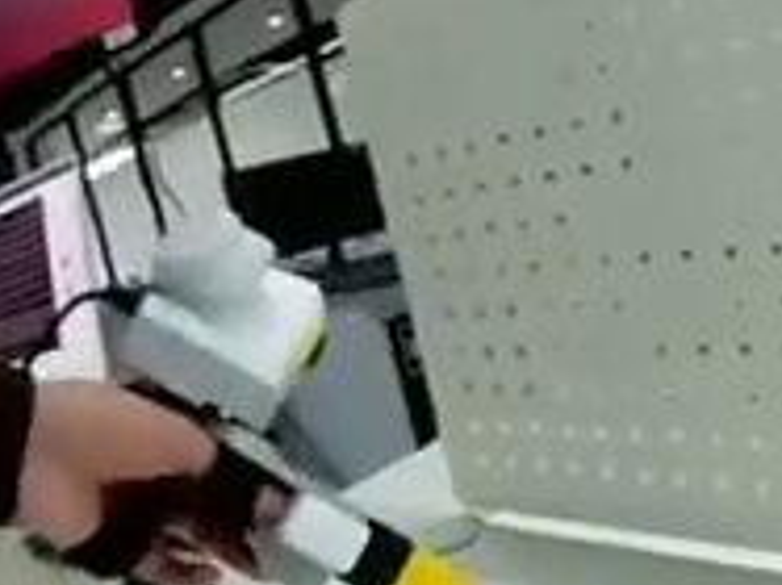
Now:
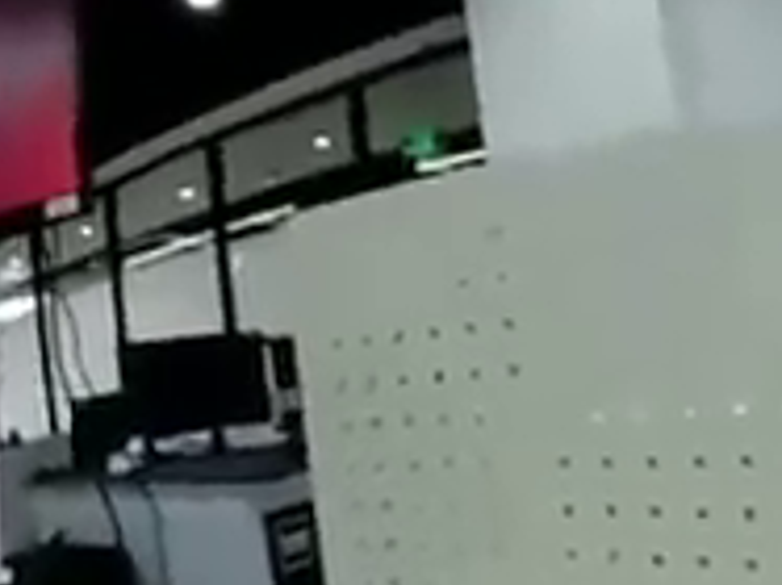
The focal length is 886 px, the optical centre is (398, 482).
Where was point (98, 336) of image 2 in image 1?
[202, 171]
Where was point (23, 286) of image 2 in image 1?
[120, 136]
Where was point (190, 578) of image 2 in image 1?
[319, 393]
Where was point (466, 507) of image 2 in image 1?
[548, 267]
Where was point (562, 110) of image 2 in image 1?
out of view
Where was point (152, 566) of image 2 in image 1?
hidden
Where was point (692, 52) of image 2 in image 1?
out of view
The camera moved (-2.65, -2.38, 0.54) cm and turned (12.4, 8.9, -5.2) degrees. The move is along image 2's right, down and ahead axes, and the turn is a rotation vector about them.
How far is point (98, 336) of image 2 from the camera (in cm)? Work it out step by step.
Match in image 1: (202, 171)
Lens distortion: too large to triangulate
Depth ≈ 537.7 cm
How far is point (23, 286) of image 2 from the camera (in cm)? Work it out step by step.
Match in image 1: (120, 136)
Lens distortion: too large to triangulate
Depth ≈ 582.6 cm
